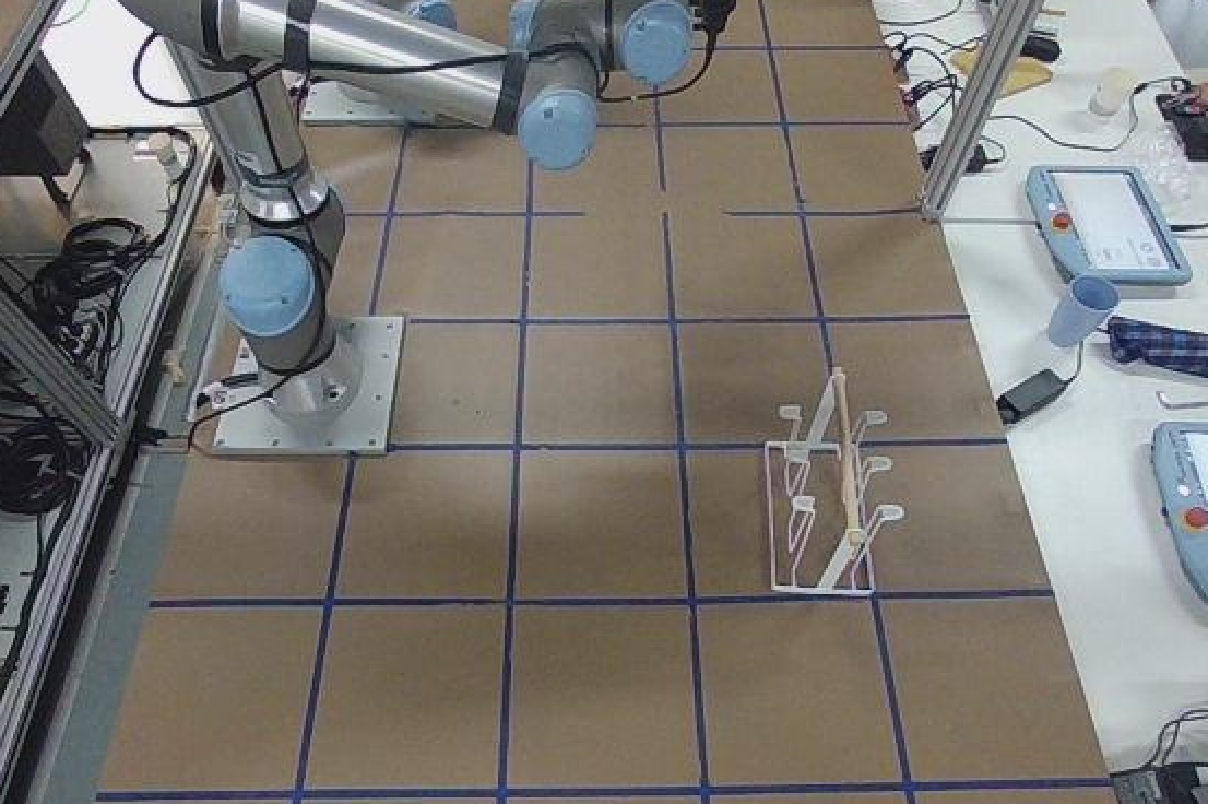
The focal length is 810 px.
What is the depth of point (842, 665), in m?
1.01
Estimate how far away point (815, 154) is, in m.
1.50
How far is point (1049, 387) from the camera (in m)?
1.30
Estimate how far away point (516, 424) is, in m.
1.20
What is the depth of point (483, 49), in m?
0.77
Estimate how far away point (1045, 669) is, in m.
1.01
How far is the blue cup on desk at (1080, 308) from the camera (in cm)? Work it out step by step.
Endpoints: (1056, 339), (1104, 277)
Actual size ~ 12.2 cm
Size in the image = sqrt((1104 - 1056)**2 + (339 - 277)**2) = 78 px
Depth = focal length * actual size / size in the image = 810 * 12.2 / 78 = 126.7 cm
